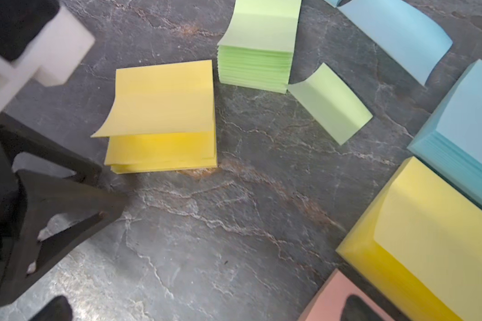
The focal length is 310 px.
Operator: With the gripper opened to 3 inches, will the thin green page at x=323, y=93 fit between the fingers? Reply YES or NO.
Robot: YES
Operator: Which is closer to the camera if you compare the thin green page at x=323, y=93 and the curled yellow page at x=435, y=254?
Robot: the curled yellow page
Operator: longest dimension the thin green page at x=323, y=93
Report lengths in inches.
Robot: 2.0 inches
Operator: Range to the blue page at x=411, y=38 in inches?
Robot: 9.0 inches
